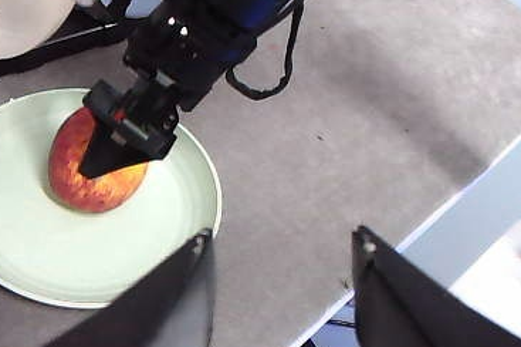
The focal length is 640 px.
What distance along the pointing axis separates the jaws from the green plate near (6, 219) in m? 0.305 metres
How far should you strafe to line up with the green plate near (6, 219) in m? left: 0.201 metres
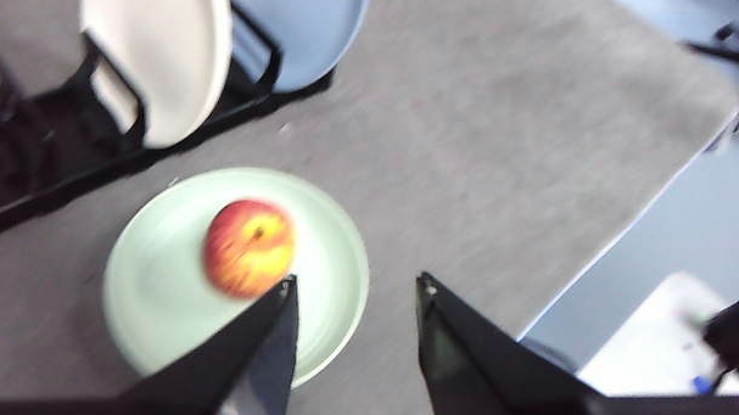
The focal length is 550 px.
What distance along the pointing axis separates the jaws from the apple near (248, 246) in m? 0.259 metres
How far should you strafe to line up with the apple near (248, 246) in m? left: 0.082 metres
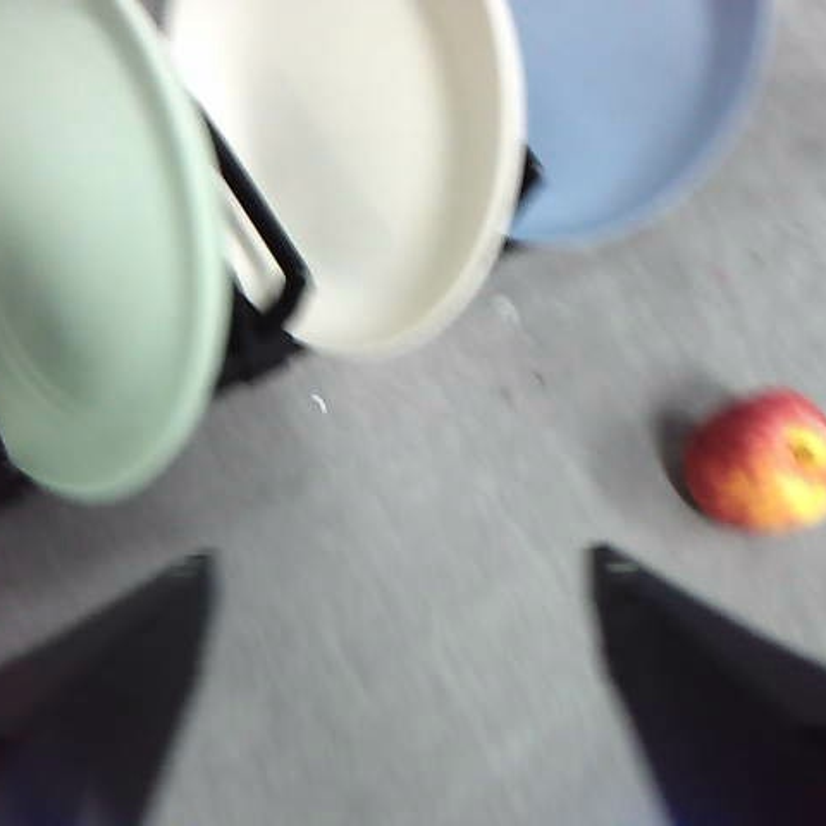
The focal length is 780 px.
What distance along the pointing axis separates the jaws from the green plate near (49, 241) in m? 0.189 metres
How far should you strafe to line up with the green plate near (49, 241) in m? left: 0.132 metres
